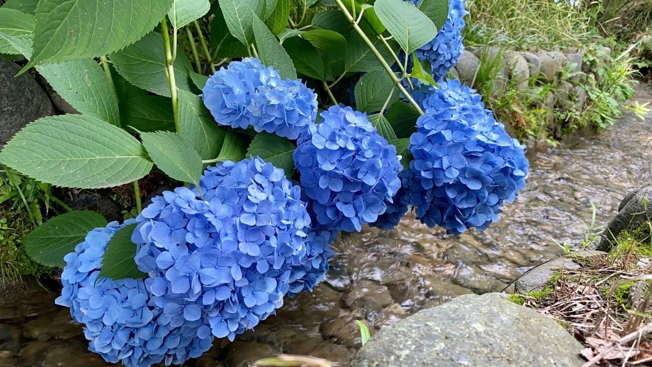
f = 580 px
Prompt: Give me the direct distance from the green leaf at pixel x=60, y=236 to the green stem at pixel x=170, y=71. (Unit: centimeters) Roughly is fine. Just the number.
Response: 25

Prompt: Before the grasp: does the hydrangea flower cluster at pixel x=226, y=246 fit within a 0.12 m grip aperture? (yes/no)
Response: No.

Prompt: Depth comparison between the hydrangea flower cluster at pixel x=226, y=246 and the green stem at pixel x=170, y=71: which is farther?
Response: green stem

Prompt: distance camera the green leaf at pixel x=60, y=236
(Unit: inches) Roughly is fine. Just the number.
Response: 28

